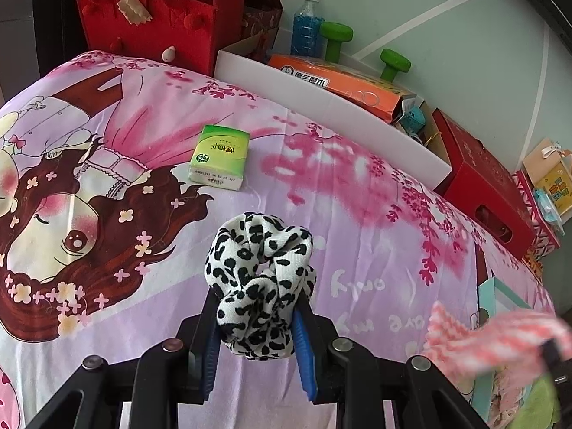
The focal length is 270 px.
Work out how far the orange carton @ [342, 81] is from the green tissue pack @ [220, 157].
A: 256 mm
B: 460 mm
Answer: A
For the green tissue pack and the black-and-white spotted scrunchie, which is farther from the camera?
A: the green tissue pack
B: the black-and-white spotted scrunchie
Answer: A
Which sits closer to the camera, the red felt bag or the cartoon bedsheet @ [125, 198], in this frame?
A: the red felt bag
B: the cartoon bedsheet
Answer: B
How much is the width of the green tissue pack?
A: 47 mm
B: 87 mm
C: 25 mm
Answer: A
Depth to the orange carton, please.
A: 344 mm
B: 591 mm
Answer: A
